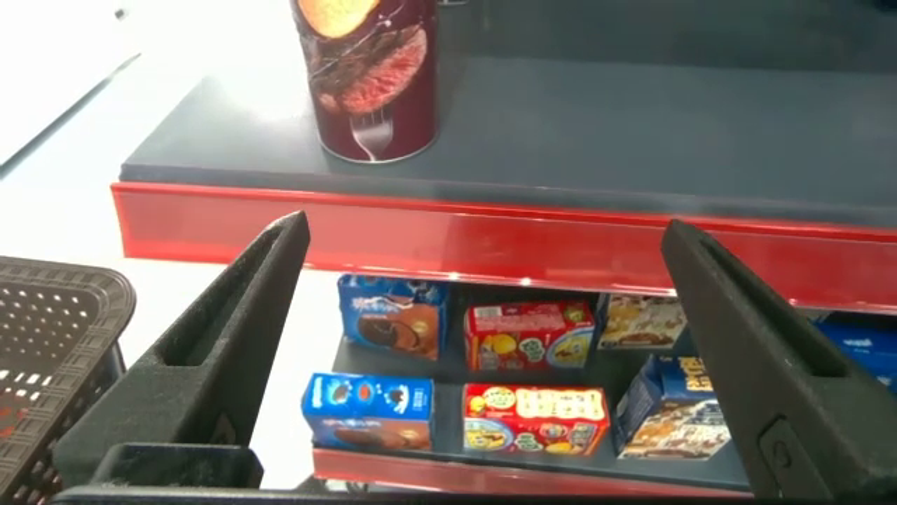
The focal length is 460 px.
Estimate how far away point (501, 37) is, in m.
0.334
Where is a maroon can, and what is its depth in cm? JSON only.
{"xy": [369, 37], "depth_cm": 19.7}
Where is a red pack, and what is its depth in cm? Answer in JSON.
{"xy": [522, 418], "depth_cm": 49.5}
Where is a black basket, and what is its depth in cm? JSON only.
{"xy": [66, 302], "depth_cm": 27.2}
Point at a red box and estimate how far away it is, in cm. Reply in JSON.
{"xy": [524, 335], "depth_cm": 57.6}
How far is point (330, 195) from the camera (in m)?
0.234
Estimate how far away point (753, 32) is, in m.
0.341
